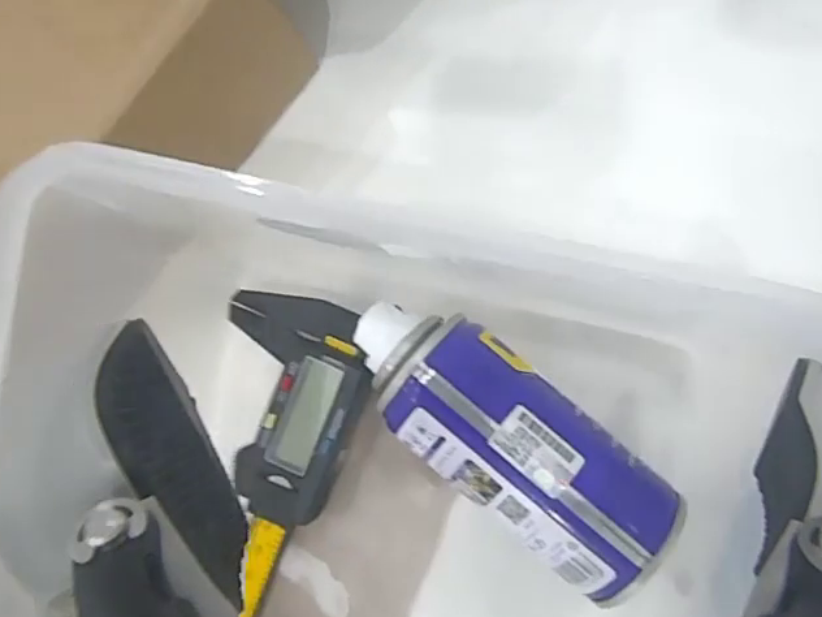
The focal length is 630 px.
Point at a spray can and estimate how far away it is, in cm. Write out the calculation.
Position in the image: (487, 423)
Edges: (362, 315), (652, 564)
Size in the image = √((652 − 362)² + (564 − 315)²) = 382 px
Real size ≈ 11.2 cm
Distance = focal length × real size / size in the image = 630 × 11.2 / 382 = 18.5 cm
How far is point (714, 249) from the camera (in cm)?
21.9
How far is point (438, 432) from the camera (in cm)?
18.1
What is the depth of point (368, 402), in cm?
22.8
